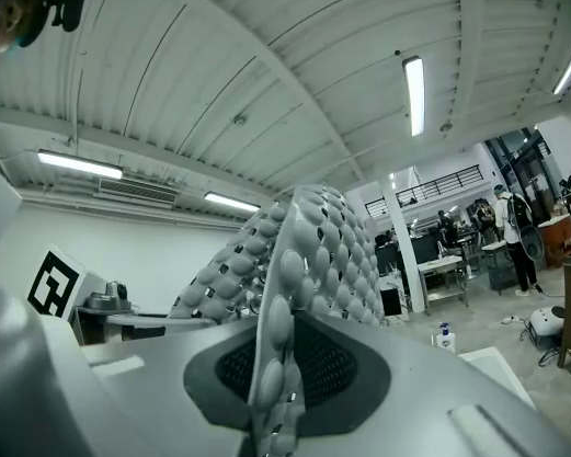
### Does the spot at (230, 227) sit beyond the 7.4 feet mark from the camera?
Yep

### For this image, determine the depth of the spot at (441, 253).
About 7 feet

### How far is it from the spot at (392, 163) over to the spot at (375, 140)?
About 3 feet

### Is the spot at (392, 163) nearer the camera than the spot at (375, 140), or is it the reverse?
The spot at (375, 140)

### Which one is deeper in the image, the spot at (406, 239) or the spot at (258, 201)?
The spot at (258, 201)

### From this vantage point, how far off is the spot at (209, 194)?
About 8 feet

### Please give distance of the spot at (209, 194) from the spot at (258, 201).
About 5 feet

